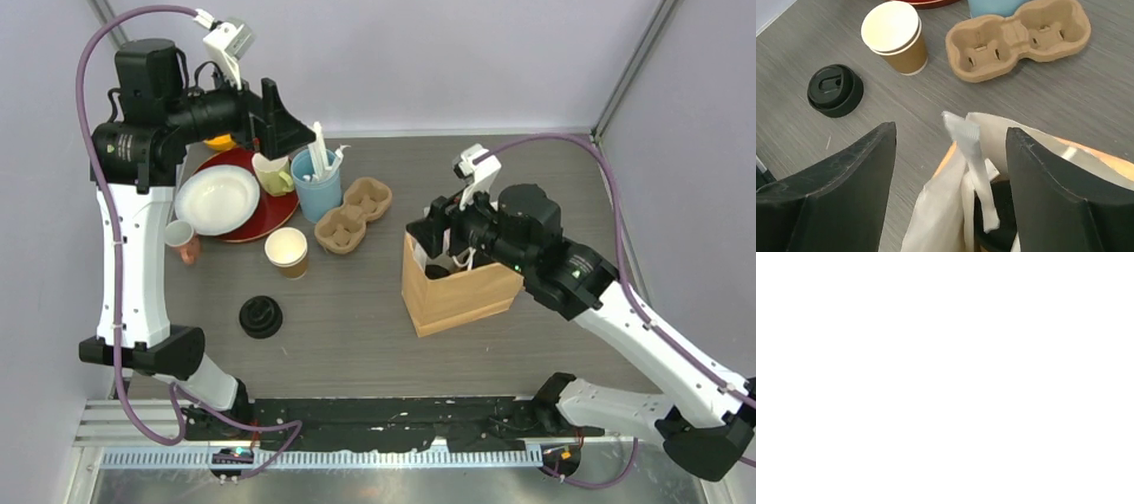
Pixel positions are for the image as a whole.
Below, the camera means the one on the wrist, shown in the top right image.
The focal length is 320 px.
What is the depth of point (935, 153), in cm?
48.5
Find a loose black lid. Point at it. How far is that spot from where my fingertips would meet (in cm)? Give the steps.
Where the fingertips would meet: at (949, 134), depth ≈ 14.9 cm
Loose black lid: at (835, 89), depth ≈ 51.6 cm
Ahead = object depth - fingertip depth = 51.6 - 14.9 = 36.7 cm
Right of the fingertips ≈ -19.3 cm
Down from the fingertips ≈ -2.9 cm
Straight-line distance = √(ahead² + right² + down²) = √(36.7² + (-19.3)² + (-2.9)²) = 41.6 cm
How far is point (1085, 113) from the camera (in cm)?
46.7
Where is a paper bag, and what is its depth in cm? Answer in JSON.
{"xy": [926, 243], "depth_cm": 20.1}
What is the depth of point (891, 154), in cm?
14.0
